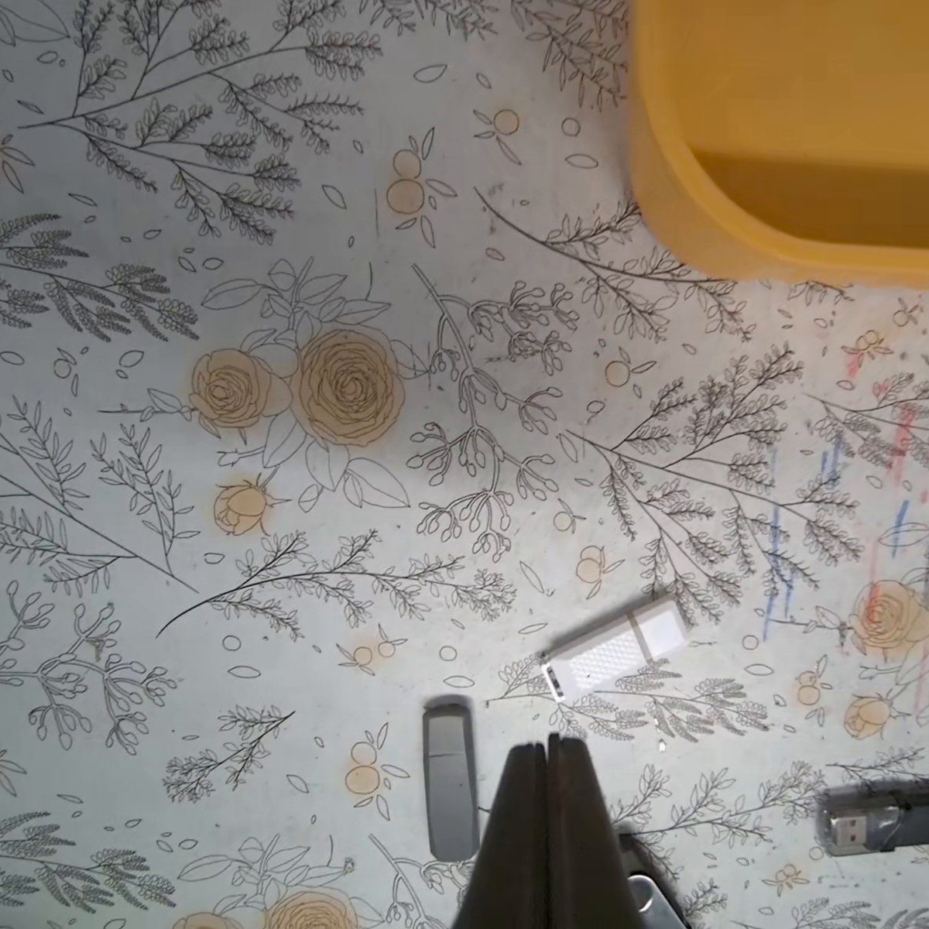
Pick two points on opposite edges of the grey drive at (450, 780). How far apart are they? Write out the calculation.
Physical span ≈ 6.1 cm
Edge pixels: (445, 696), (456, 862)
Span in pixels = sqrt((456 - 445)^2 + (862 - 696)^2) = 166 px
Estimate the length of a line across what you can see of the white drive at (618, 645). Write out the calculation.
Physical span ≈ 5.5 cm
Edge pixels: (545, 681), (681, 616)
Span in pixels = sqrt((681 - 545)^2 + (681 - 616)^2) = 151 px
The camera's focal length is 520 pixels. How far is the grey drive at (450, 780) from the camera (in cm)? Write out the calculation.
Depth = focal length * physical span / span in pixels = 520 * 6.1 / 166 = 19.1 cm
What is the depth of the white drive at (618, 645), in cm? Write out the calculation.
Depth = focal length * physical span / span in pixels = 520 * 5.5 / 151 = 18.9 cm
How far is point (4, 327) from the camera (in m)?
0.18
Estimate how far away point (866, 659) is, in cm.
20.6
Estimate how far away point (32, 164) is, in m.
0.17
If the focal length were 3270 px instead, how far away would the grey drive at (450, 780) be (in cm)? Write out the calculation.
Depth = focal length * physical span / span in pixels = 3270 * 6.1 / 166 = 120.2 cm
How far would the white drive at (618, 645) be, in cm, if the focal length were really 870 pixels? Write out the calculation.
Depth = focal length * physical span / span in pixels = 870 * 5.5 / 151 = 31.7 cm
